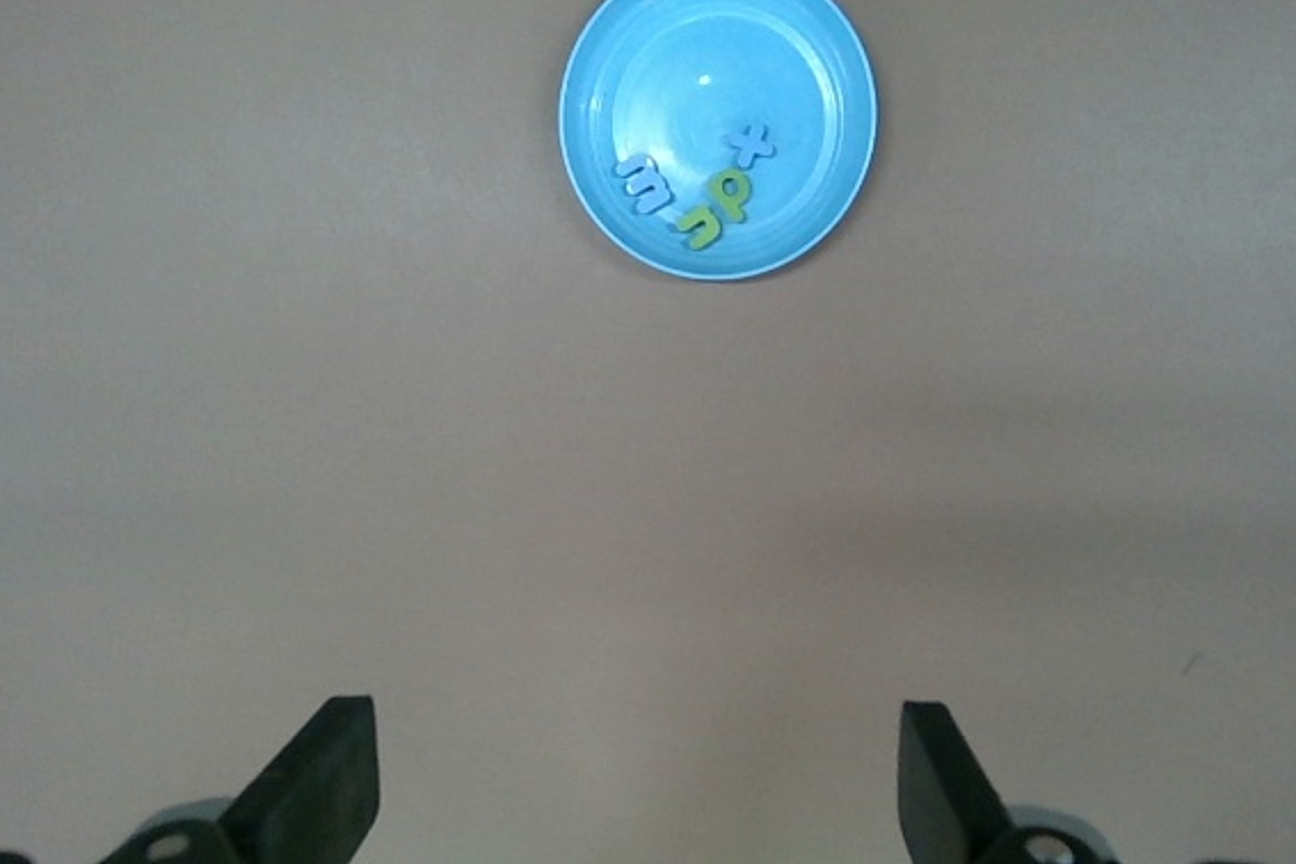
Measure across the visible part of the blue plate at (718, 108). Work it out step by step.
Physical span ≈ 20.0 cm
Edge pixels: (561, 116), (876, 116)
Span in the image = 876 − 561 = 315 px
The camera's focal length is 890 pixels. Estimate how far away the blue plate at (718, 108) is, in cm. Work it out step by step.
Distance = focal length × physical span / span in the image = 890 × 20.0 / 315 = 56.5 cm
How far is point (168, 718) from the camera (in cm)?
66.4
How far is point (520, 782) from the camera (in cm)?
66.0
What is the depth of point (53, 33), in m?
0.59
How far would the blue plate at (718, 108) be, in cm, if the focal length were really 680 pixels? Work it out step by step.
Distance = focal length × physical span / span in the image = 680 × 20.0 / 315 = 43.2 cm
